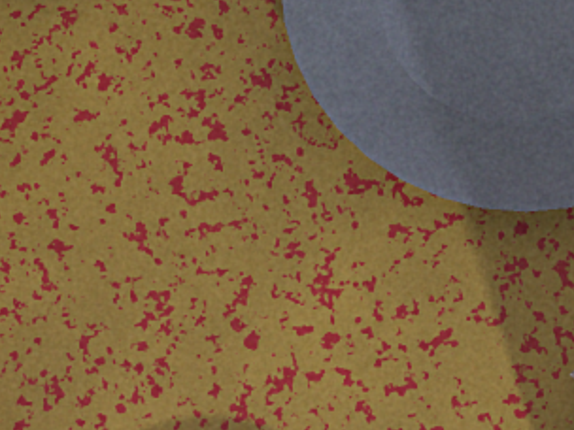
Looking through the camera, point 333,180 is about 49.2 cm away.
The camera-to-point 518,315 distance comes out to 48.5 cm.
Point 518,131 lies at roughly 49.0 cm from the camera.
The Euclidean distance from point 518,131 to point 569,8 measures 4.6 cm.
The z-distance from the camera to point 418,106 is 48.9 cm.
